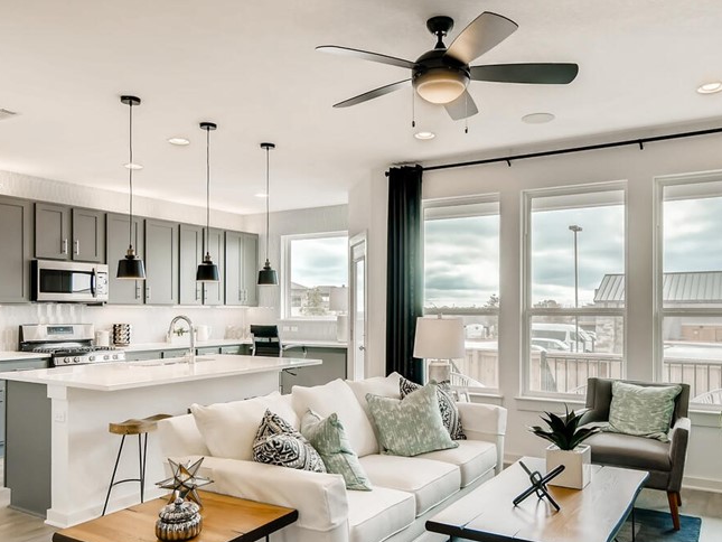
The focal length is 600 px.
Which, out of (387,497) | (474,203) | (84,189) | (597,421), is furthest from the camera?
(84,189)

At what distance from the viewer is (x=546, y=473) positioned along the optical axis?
290 centimetres

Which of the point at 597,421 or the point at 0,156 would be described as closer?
the point at 597,421

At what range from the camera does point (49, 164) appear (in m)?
6.15

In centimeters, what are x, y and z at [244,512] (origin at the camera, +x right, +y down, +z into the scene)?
(-45, 95, 234)

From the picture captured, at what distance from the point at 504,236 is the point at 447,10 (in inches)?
109

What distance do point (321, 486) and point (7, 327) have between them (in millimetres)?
5559

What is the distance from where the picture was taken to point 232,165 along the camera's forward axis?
608 centimetres

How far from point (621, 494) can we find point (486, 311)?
2.85 m

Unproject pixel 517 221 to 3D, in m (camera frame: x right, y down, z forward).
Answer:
(1.39, -0.43, 5.28)

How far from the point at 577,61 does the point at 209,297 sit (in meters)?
6.01

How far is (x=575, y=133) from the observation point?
485cm

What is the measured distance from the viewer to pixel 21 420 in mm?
4192

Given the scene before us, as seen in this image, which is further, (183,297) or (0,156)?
(183,297)

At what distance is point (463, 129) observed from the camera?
15.5 ft

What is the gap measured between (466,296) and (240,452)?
3.33m

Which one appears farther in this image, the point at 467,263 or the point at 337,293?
the point at 337,293

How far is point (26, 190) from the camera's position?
22.1ft

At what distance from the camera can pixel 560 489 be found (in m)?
2.81

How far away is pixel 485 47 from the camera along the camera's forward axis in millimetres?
2502

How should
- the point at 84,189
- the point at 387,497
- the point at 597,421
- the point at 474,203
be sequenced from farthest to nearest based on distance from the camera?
the point at 84,189 → the point at 474,203 → the point at 597,421 → the point at 387,497

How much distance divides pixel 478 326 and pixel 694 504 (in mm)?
2296

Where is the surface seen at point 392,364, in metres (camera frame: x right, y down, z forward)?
(0.30, 0.88, 5.60)
